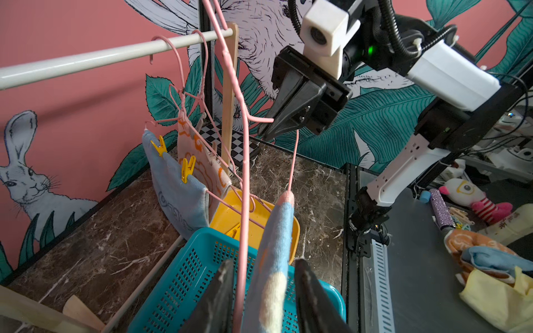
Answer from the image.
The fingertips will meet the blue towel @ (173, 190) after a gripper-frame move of 8in to the left, 7in down and 12in forward.
